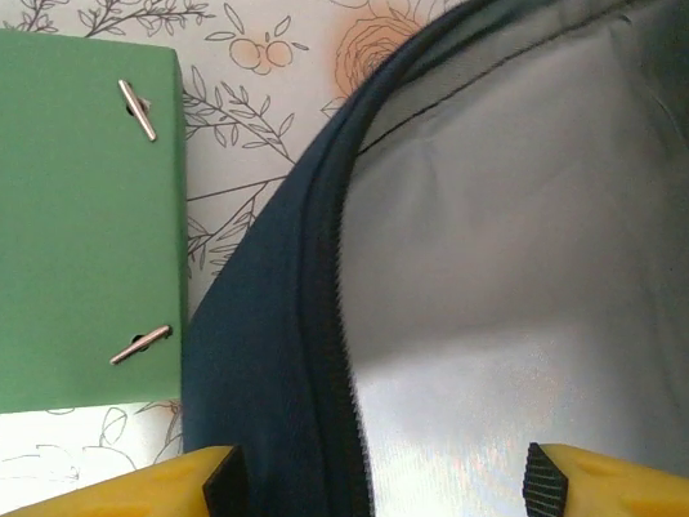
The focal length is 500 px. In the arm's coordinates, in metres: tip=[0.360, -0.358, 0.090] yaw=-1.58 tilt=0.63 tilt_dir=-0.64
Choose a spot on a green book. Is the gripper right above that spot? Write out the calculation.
Green book: at (66, 221)
Going straight down, the gripper lands at: (296, 401)
Gap right in the picture ≈ -0.061 m
Gap up in the picture ≈ 0.052 m
Picture right, in the arm's axes = (cos(yaw), sin(yaw)) = (cos(-1.58), sin(-1.58)) = (-0.009, -1.000)
Picture up, in the arm's axes = (-sin(yaw), cos(yaw)) = (1.000, -0.009)
Move = gap right × picture right + gap up × picture up = -0.061 × (-0.009, -1.000) + 0.052 × (1.000, -0.009) = (0.053, 0.061) m
Target = tip + move = (0.360, -0.358) + (0.053, 0.061) = (0.413, -0.297) m
Distance to move = √(0.053² + 0.061²) = 0.081 m
Lined up (within 0.02 m)? 0.081 ≥ 0.02, so no
